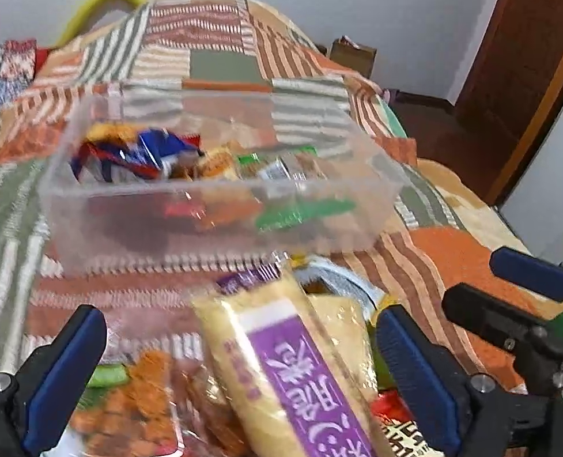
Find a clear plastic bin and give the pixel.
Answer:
(219,237)

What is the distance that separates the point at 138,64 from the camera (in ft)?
1.474

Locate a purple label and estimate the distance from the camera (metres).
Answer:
(294, 393), 0.112 metres

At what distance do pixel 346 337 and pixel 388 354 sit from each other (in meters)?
0.051

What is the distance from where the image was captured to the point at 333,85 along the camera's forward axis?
481 millimetres

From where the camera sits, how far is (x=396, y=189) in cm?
25.7

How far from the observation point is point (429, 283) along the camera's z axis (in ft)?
0.914

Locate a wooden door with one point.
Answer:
[547, 1]

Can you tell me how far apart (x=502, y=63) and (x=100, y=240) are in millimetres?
2321

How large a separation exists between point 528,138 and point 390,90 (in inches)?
27.16

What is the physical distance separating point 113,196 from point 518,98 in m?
2.190

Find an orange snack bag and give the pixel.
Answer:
(138, 422)

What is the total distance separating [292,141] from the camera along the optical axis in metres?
0.414

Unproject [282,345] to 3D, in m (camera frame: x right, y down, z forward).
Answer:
(0.001, 0.042, 0.123)

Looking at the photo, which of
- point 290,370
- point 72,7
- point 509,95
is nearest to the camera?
point 290,370

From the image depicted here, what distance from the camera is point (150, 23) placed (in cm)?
53.7

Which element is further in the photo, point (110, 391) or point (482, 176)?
point (482, 176)

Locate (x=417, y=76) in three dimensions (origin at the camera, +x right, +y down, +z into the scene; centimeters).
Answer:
(89.4, -95.2, 200.6)

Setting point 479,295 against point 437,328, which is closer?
point 479,295

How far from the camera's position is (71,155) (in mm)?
214

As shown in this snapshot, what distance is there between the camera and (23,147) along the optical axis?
323 millimetres
